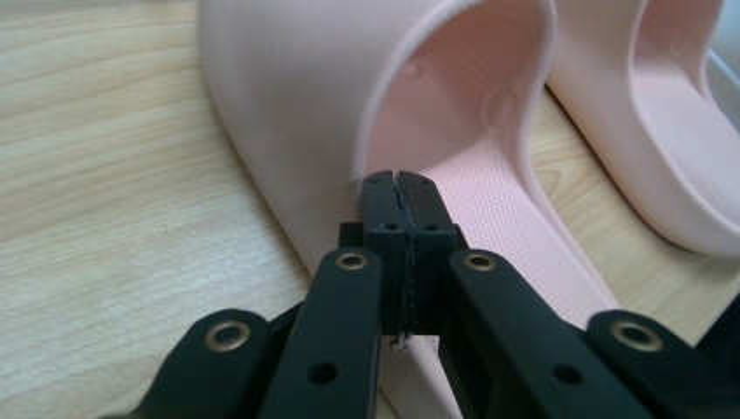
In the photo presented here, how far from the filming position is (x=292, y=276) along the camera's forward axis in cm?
13.6

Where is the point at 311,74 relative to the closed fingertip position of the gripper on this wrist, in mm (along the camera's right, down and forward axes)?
(-22, -34, 1)

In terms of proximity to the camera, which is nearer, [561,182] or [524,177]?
[524,177]

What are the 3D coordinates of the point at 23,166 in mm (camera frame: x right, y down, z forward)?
(-115, -14, 124)

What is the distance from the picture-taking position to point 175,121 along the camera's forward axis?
0.148m

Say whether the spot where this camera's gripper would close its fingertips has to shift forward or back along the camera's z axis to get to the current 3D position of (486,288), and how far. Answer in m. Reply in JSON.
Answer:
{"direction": "back", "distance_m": 0.038}

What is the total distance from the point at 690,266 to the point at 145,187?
26.3 centimetres

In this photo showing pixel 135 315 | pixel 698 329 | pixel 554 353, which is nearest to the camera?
pixel 554 353

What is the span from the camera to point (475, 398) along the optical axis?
0.069 metres

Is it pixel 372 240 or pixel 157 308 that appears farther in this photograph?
pixel 157 308

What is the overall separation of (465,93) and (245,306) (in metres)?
0.125

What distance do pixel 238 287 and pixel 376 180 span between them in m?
0.062

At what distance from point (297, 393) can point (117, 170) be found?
0.122 metres

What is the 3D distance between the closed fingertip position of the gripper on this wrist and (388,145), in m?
0.065

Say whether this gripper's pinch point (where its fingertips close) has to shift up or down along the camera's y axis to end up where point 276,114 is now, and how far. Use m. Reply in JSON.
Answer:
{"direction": "up", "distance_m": 0.026}

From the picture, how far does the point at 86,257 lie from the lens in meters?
0.118

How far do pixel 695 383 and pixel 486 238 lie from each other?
0.367 feet

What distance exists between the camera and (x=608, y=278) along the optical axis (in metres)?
0.178

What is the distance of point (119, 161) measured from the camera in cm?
13.5

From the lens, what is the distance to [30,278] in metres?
0.111

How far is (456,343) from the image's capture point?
0.077 meters

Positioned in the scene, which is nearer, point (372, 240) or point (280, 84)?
point (372, 240)

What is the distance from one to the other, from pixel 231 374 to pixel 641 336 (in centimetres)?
6.4

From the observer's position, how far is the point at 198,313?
4.78 inches

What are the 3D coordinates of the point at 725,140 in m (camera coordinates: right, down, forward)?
(0.201, -0.039, 0.213)

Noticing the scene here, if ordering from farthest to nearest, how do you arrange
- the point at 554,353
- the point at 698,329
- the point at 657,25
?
1. the point at 657,25
2. the point at 698,329
3. the point at 554,353

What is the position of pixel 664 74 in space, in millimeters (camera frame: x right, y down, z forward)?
(183, -84, 234)
